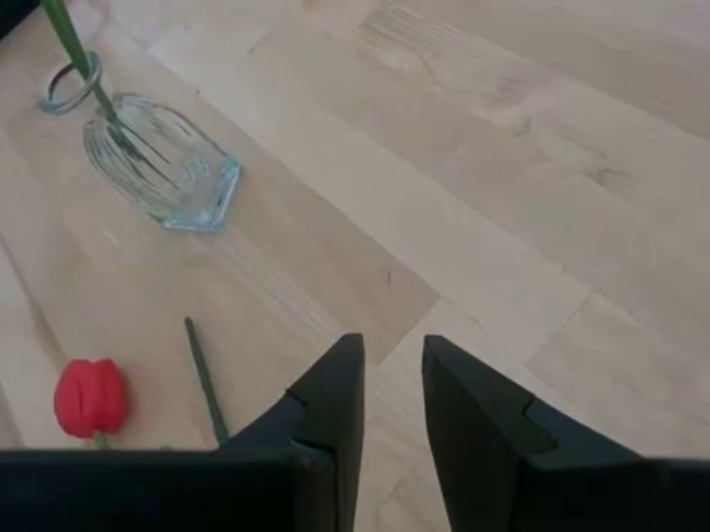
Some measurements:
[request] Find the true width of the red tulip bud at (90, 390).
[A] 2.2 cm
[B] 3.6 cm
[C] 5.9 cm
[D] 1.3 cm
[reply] B
